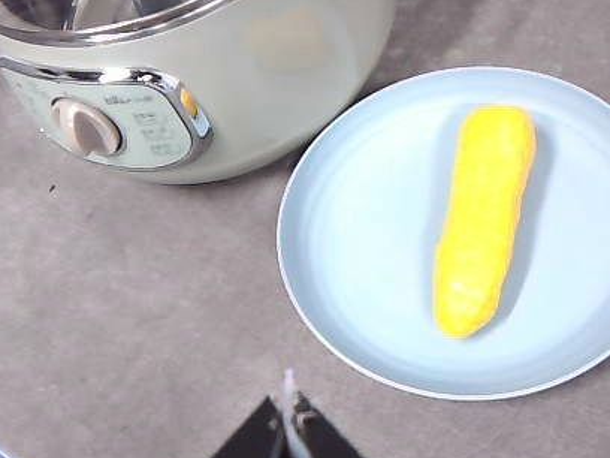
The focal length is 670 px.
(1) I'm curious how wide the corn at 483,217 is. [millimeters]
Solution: 36 millimeters.
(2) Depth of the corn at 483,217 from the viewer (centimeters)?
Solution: 33.6 centimeters.
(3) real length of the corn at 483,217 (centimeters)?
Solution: 12.8 centimeters.
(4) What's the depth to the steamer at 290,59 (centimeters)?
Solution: 35.1 centimeters.
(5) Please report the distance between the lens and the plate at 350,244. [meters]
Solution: 0.383 meters.
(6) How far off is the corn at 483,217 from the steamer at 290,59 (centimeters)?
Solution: 12.8 centimeters.
